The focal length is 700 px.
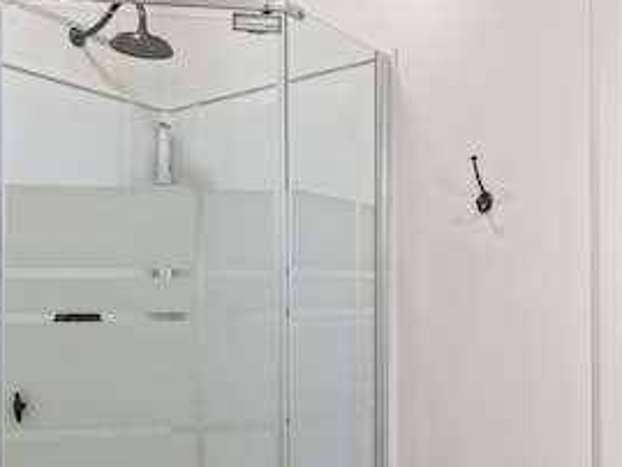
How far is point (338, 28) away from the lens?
80.9 inches

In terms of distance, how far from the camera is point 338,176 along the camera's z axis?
186 cm

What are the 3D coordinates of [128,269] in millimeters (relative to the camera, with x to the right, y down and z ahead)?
(-410, 84, 1569)

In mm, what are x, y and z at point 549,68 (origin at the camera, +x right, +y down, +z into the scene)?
(592, -406, 1759)

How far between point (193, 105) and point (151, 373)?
63 centimetres

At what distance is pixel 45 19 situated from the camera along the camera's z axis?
162 centimetres

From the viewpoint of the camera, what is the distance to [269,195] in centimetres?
168

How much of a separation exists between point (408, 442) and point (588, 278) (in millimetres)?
667

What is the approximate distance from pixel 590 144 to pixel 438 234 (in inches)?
17.5

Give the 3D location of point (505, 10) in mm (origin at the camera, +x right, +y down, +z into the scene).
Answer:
(500, -568, 1833)

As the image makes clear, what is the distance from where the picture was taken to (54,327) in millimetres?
1540

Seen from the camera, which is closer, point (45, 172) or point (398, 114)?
point (45, 172)

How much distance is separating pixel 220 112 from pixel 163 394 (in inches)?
26.6

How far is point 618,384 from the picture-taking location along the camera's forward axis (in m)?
1.60

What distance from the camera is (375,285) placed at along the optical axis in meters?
1.95

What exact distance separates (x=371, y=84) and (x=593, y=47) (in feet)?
1.89

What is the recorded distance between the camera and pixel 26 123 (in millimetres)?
1580

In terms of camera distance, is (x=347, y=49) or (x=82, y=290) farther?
(x=347, y=49)

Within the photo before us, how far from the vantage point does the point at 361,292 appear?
1911 millimetres

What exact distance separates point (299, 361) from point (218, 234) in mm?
372

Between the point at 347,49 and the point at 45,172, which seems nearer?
the point at 45,172
